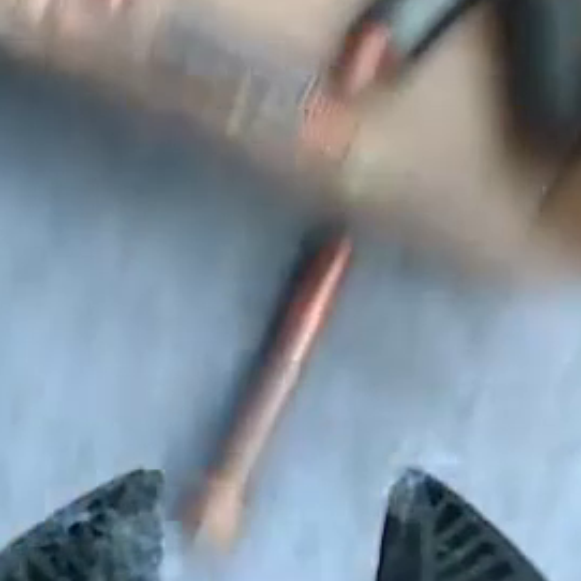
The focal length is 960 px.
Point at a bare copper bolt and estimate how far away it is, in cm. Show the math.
Pixel: (219, 513)
Endpoints: (205, 543), (349, 234)
Size in the image = √((349 − 205)² + (543 − 234)²) = 341 px
True size ≈ 7.3 cm
Depth = focal length × true size ÷ size in the image = 960 × 7.3 ÷ 341 = 20.6 cm
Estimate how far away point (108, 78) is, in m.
0.185
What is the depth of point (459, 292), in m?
0.217
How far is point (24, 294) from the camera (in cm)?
20.8
